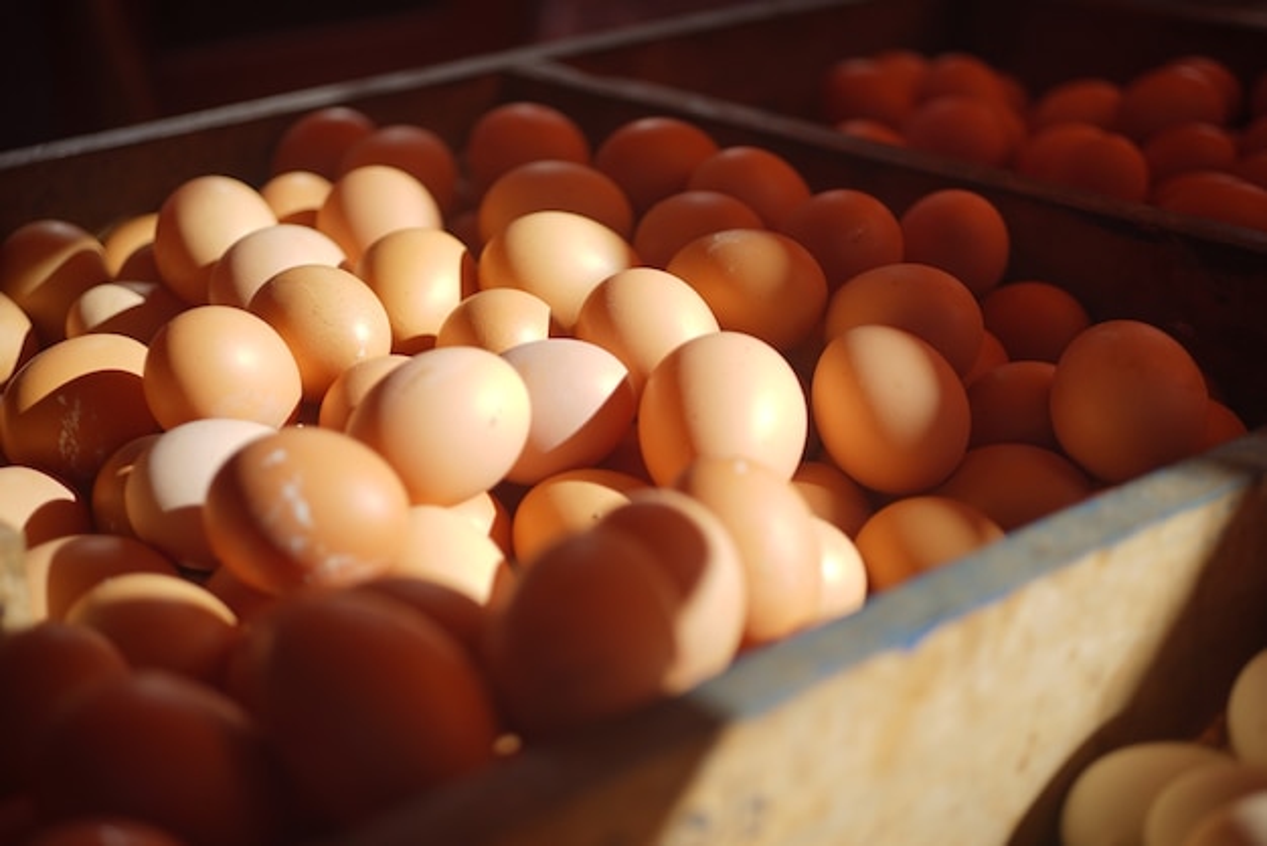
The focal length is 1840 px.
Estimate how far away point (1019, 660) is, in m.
0.47
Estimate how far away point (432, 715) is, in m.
0.42
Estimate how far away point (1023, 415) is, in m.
0.60
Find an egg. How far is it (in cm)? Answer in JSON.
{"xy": [306, 511], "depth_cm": 48.0}
